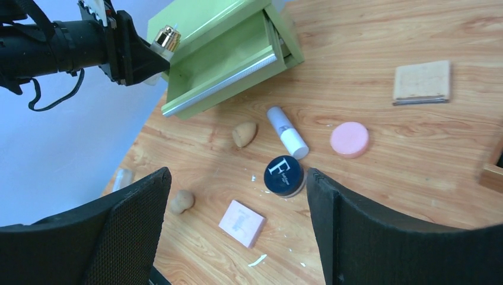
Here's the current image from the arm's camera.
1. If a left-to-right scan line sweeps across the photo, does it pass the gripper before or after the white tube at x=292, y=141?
before
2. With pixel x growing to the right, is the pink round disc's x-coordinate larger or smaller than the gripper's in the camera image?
larger
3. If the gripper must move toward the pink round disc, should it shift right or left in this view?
right
